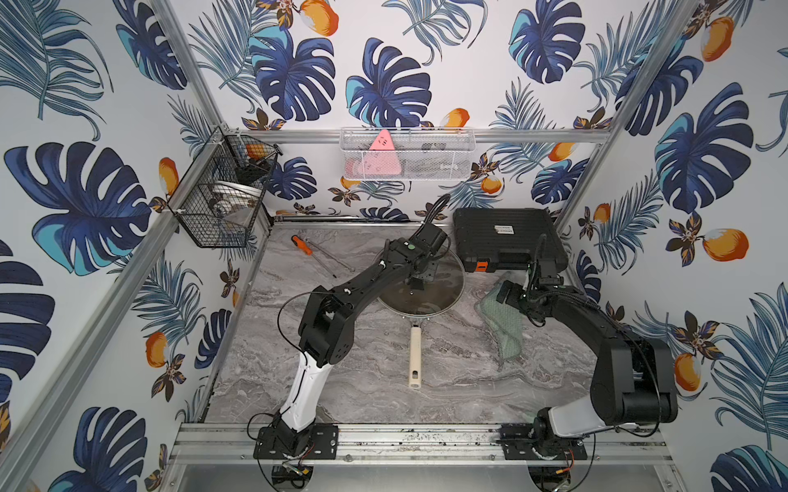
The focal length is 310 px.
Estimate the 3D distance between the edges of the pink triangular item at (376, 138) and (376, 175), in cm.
10.7
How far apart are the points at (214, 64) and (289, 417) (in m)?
0.901
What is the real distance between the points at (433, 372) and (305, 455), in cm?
38.2
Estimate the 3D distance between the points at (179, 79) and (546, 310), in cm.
105.8
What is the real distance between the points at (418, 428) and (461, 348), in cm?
25.4
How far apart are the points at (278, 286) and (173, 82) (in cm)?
63.0
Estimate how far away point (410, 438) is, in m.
0.769
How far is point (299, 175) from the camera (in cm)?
109.8
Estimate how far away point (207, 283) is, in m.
0.871
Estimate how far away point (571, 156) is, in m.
1.030
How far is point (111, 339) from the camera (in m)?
0.549
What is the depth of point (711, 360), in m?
0.646
